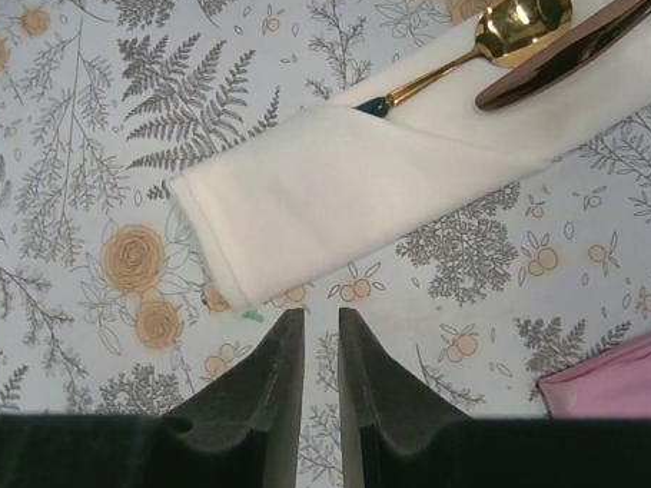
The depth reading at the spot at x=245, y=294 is twenty-nine centimetres.
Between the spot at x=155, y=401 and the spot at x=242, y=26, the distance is twenty-two centimetres.
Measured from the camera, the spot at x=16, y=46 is thirty-six centimetres away.
